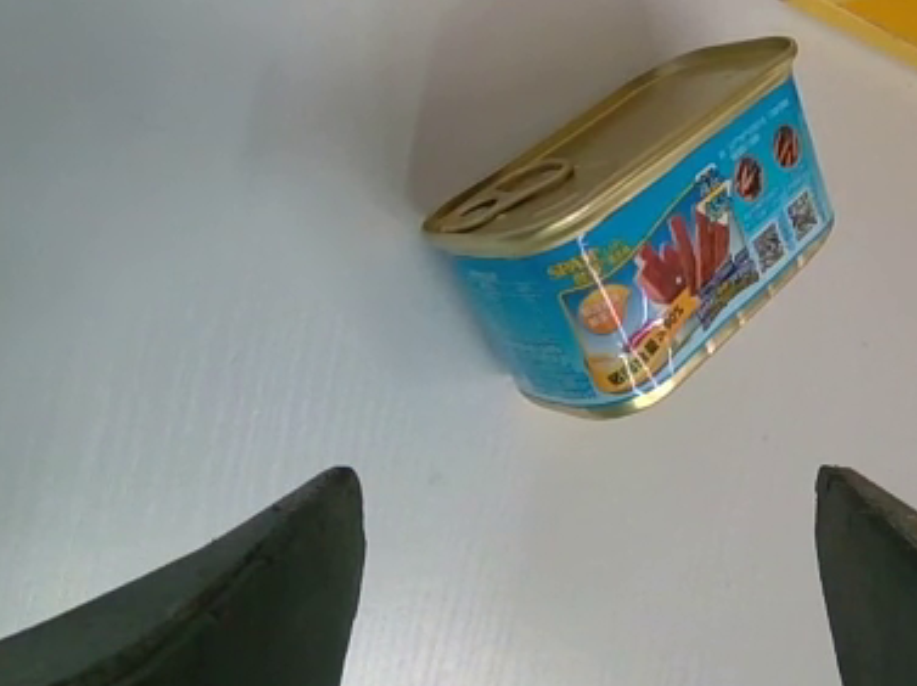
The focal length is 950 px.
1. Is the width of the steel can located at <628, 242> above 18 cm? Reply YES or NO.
NO
